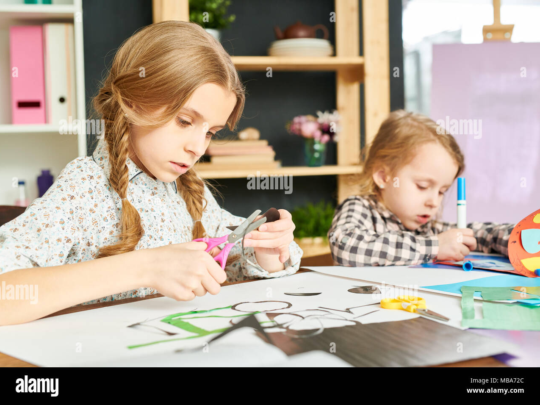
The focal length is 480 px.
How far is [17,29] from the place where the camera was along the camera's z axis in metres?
1.83

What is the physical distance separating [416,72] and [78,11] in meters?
2.28

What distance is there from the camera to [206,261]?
2.18ft

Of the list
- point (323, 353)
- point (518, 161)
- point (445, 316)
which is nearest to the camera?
point (323, 353)

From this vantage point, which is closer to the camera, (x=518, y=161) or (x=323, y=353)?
(x=323, y=353)

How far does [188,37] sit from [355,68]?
1.39 metres

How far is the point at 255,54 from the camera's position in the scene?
2.30 m

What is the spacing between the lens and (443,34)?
132 inches

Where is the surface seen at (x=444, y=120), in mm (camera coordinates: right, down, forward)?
(709, -332, 1967)

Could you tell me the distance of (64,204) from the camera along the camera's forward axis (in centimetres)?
83

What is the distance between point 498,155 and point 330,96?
0.83 meters

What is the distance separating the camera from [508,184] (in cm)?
192

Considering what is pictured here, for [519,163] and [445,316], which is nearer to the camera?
[445,316]

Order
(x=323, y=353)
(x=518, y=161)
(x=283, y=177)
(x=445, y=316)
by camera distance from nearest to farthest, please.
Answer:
(x=323, y=353) < (x=445, y=316) < (x=518, y=161) < (x=283, y=177)

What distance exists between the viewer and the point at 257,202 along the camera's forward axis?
2357 mm

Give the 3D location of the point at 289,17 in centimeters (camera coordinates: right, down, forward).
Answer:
(9, -89, 233)

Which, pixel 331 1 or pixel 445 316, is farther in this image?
pixel 331 1

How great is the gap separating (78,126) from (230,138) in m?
0.62

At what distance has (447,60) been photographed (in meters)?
1.98

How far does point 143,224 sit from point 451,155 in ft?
2.83

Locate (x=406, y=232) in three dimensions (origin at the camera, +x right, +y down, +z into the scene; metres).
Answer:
(0.35, 0.08, 1.23)

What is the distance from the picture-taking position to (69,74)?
6.07 feet

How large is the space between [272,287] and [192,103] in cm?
36
